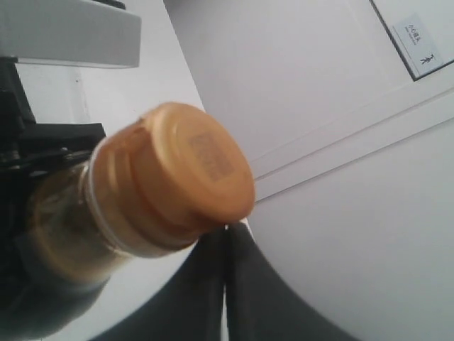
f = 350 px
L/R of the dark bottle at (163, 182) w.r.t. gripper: Left
